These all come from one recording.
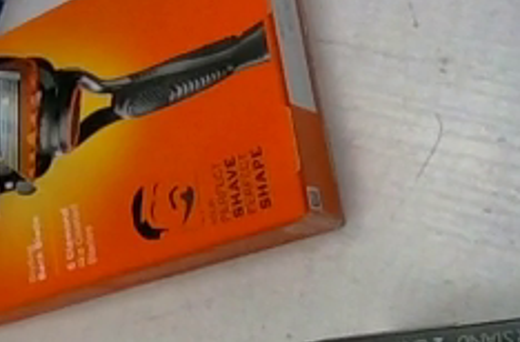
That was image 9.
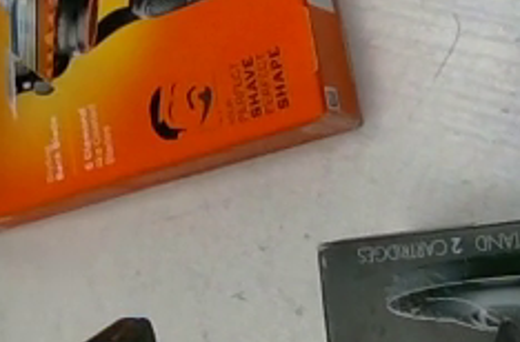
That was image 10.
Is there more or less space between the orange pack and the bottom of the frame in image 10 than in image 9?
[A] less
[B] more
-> B
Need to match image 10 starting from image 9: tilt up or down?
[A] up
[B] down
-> B
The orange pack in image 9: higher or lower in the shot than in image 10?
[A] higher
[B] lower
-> B
